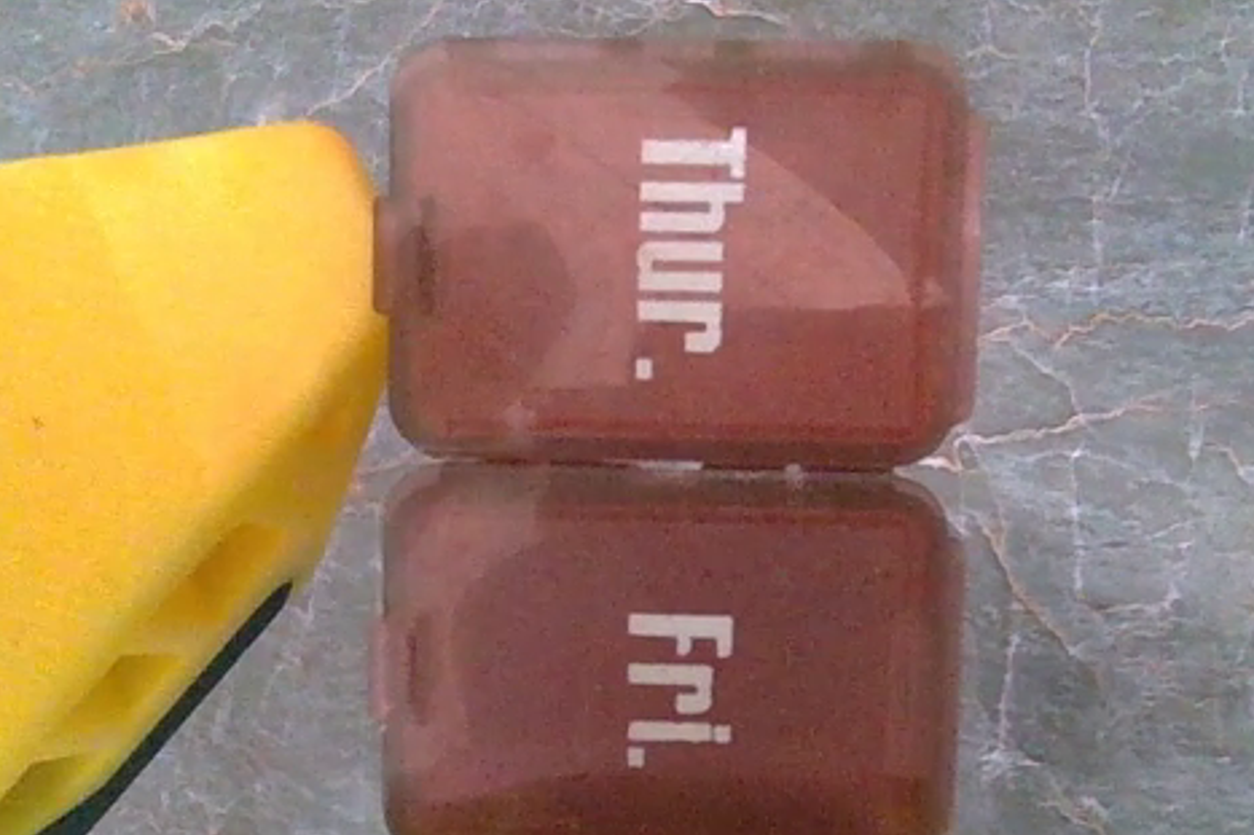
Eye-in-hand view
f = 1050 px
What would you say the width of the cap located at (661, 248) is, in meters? 0.028 m
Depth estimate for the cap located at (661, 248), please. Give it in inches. 2.8 in
